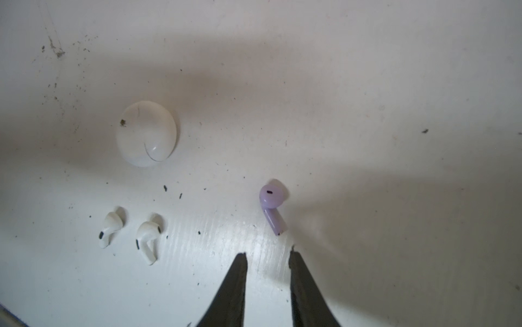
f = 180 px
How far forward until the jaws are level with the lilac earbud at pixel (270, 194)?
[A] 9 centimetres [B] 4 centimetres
B
